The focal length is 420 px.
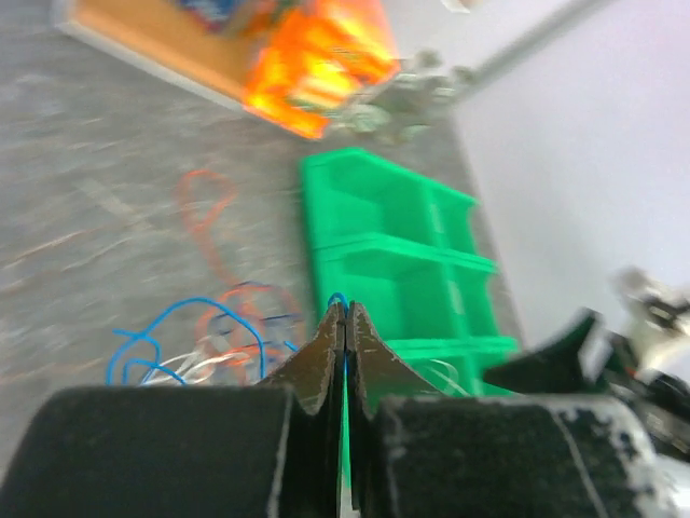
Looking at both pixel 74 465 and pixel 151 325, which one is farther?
pixel 151 325

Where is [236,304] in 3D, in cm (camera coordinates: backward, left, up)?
(-40.8, 11.1, -4.3)

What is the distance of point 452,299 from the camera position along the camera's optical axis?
0.533m

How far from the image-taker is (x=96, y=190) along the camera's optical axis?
1.153ft

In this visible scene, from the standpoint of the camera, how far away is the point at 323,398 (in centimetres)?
7.1

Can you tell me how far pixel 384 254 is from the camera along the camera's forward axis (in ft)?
1.588

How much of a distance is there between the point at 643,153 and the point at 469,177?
12.43 inches

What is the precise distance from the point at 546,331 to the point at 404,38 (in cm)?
64.4

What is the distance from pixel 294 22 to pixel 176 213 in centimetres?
25.7

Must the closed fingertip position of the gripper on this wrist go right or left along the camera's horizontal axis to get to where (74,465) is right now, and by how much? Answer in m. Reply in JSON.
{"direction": "left", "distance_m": 0.018}

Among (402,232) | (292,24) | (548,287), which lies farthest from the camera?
(548,287)

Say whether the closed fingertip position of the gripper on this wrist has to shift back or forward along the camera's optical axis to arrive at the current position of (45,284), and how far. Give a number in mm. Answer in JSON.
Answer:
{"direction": "forward", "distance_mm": 154}

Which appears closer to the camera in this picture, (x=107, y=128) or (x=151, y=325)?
(x=151, y=325)

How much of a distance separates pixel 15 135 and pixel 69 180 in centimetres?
4.7

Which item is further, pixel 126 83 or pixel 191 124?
pixel 191 124

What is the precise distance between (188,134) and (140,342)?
221mm

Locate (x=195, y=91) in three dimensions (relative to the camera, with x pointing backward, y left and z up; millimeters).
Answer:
(-464, 172, 186)

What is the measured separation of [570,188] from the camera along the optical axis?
2.716ft

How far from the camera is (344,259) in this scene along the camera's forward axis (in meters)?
0.477

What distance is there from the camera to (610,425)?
32mm

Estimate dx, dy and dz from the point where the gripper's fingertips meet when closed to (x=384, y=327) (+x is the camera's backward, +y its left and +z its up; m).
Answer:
(-0.394, -0.044, -0.067)

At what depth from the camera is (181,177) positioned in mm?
414

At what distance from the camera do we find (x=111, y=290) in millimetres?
333

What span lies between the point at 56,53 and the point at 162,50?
0.325 feet

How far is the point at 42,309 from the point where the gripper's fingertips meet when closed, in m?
0.263

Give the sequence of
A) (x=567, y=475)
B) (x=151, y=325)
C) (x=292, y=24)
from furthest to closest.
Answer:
(x=292, y=24) > (x=151, y=325) > (x=567, y=475)

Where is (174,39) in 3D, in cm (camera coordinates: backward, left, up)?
(-45.1, 19.1, 23.8)
